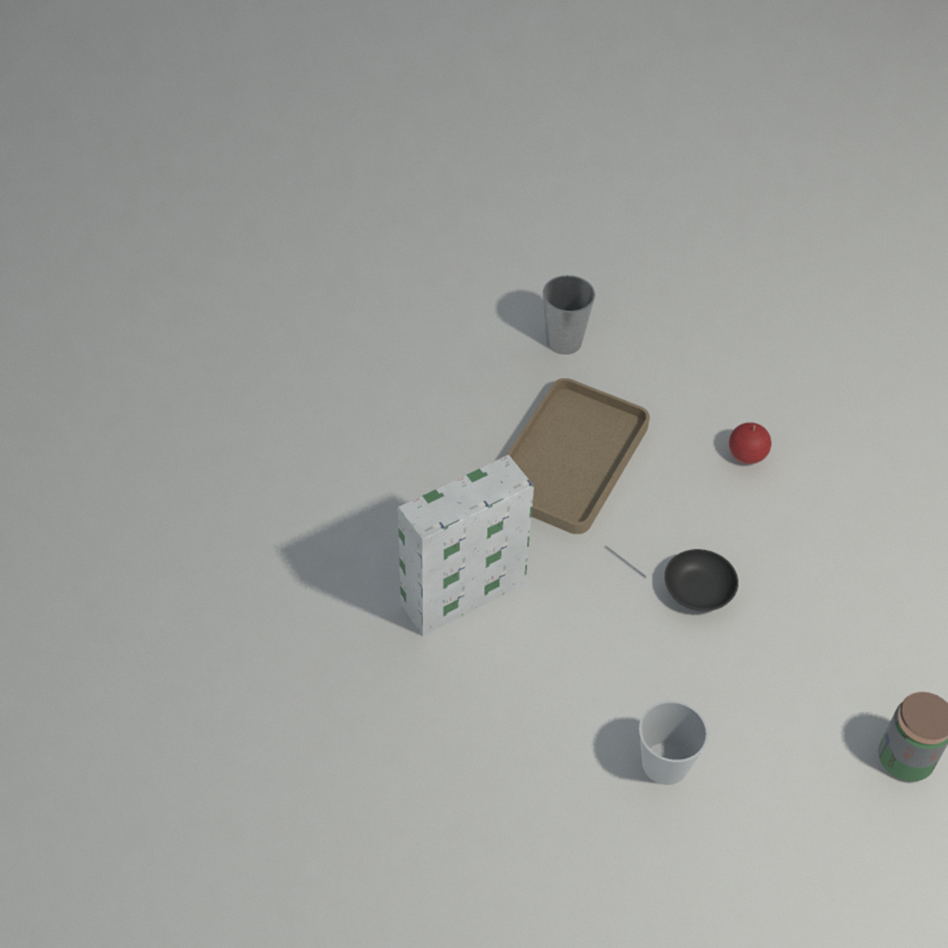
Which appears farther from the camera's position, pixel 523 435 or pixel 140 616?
pixel 523 435

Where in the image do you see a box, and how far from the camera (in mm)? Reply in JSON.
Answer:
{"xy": [464, 543], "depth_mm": 1906}

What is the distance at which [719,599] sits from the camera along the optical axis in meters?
2.054

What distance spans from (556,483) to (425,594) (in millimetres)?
329

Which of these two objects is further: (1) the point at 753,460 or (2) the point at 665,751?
(1) the point at 753,460

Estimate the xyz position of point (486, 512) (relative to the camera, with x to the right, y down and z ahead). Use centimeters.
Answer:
(1.6, 4.8, 188.3)

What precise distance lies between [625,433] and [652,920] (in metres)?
0.742

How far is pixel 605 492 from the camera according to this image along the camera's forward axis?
214.5 cm

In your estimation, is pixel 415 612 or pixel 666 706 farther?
pixel 415 612

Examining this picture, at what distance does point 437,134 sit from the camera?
2660 millimetres

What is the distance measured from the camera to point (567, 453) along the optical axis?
2.212m

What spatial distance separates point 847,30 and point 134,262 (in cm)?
141.7

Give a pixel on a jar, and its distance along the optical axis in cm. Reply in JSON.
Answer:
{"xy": [915, 737], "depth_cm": 181.9}

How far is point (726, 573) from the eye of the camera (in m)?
2.071

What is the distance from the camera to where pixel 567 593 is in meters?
2.062

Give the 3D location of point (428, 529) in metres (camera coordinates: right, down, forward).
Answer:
(-0.056, 0.068, 1.854)

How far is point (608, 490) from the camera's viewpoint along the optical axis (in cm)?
214.8

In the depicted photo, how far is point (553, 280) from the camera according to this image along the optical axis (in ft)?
7.515

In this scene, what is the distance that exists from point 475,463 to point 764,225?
70.8 cm
